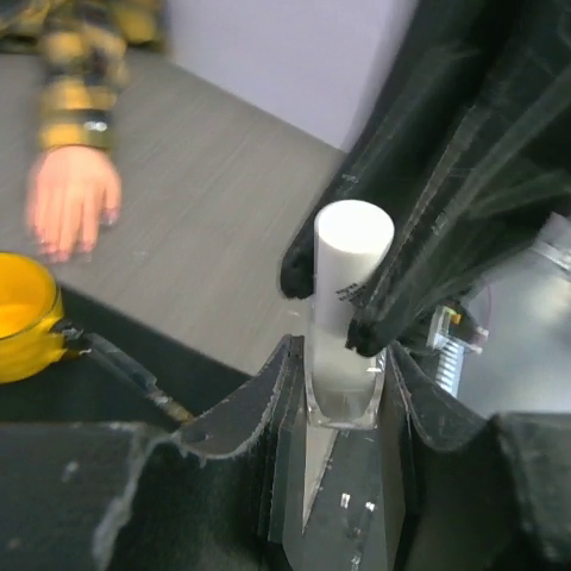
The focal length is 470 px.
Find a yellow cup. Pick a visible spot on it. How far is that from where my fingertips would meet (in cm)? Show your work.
Where the fingertips would meet: pixel (342, 345), depth ≈ 14.9 cm
Yellow cup: pixel (17, 312), depth ≈ 43.6 cm
Ahead = object depth − fingertip depth = 43.6 − 14.9 = 28.7 cm
Right of the fingertips ≈ -31.4 cm
Down from the fingertips ≈ 0.5 cm
Total distance = √(ahead² + right² + down²) = √(28.7² + (-31.4)² + 0.5²) = 42.5 cm
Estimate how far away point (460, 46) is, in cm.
10.8
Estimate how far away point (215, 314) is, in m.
0.530
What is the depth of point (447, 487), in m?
0.049
